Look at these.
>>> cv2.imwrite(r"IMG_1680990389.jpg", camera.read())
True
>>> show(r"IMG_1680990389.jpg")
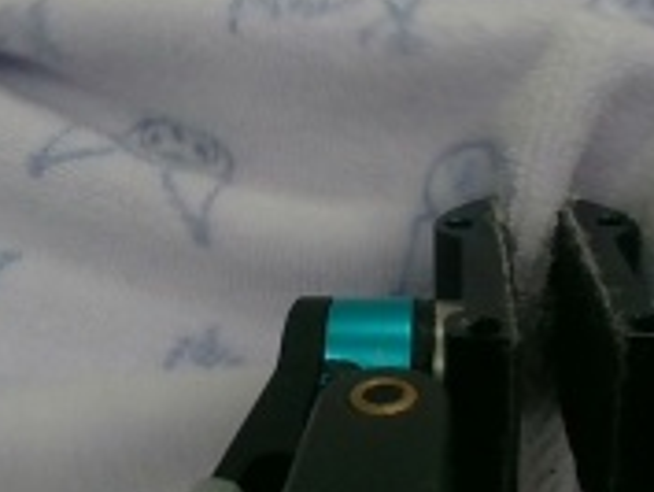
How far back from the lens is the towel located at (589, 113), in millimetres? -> 105mm.
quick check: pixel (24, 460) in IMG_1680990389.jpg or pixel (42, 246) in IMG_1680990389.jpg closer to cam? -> Pixel (24, 460) in IMG_1680990389.jpg.
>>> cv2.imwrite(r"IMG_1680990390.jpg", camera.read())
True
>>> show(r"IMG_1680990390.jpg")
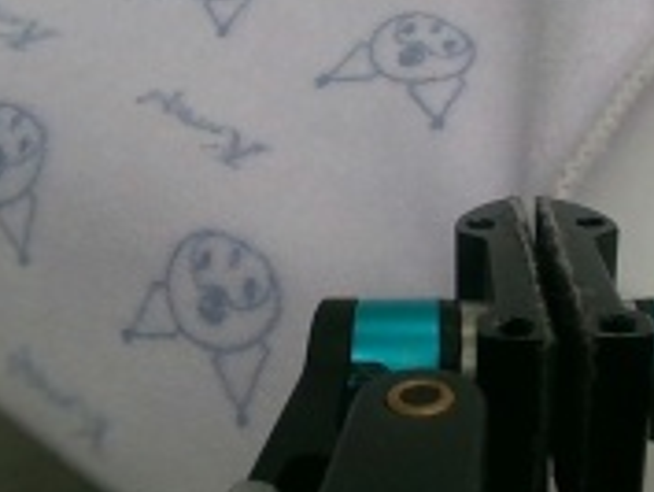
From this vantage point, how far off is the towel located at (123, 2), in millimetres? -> 181mm.
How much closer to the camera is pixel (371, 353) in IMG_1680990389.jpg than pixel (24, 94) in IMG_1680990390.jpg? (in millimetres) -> 88mm.
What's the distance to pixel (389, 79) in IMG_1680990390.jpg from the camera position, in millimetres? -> 153mm.
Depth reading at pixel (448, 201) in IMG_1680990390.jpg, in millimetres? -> 130mm.
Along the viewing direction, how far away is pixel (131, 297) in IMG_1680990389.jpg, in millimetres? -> 118mm.
